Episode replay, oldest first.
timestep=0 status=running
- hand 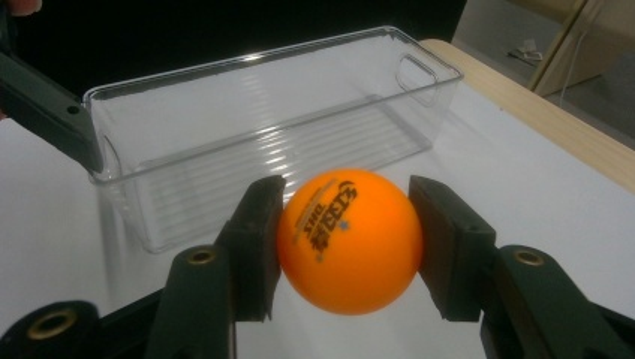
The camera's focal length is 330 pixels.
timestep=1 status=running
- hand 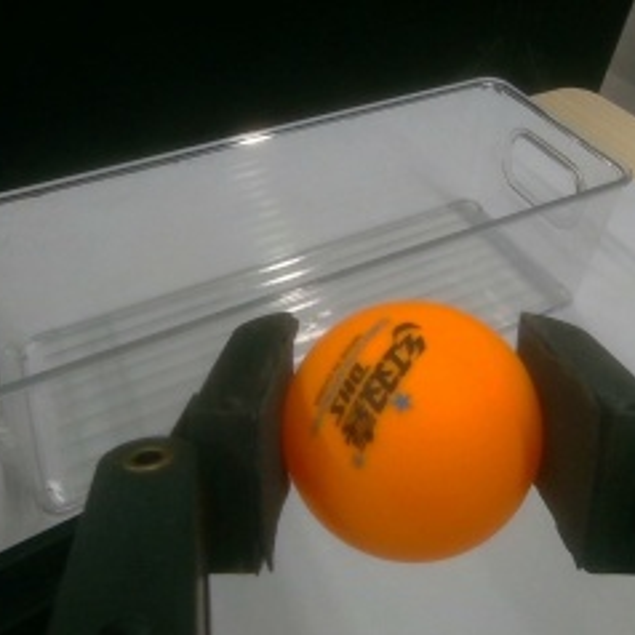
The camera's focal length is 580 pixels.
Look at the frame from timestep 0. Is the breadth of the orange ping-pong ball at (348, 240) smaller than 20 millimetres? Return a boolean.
False

